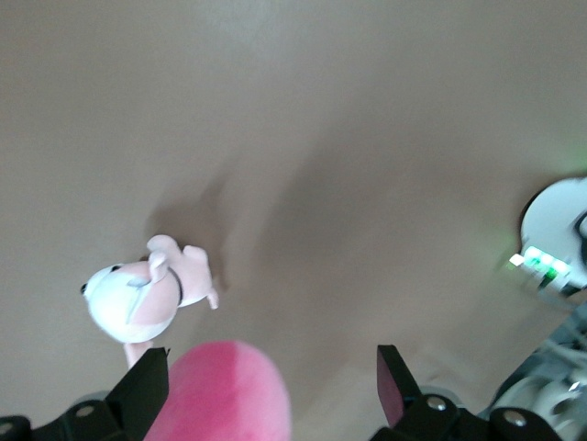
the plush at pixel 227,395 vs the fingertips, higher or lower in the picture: lower
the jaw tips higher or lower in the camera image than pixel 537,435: higher
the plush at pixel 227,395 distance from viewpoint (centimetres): 29.5
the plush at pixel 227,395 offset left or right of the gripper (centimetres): 4.6 left
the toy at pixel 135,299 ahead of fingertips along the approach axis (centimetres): 25.4
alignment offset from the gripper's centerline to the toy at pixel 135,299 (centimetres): 17.8 left, 6.2 down
